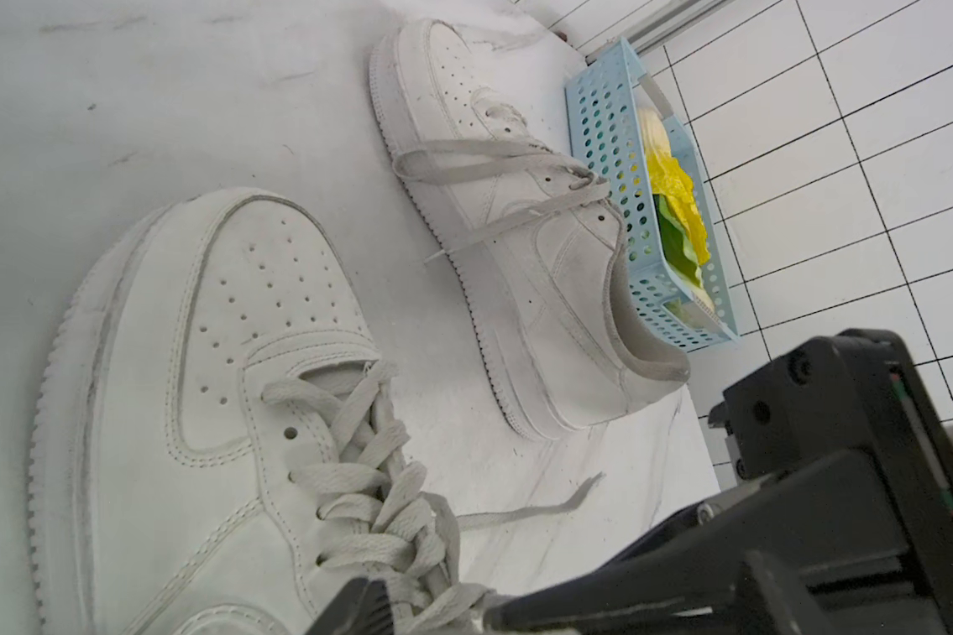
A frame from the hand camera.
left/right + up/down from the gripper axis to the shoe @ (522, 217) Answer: 0.4 cm left, 3.2 cm down
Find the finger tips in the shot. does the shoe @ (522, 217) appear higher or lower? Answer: higher
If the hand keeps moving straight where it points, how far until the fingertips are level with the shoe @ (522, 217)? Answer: approx. 24.2 cm
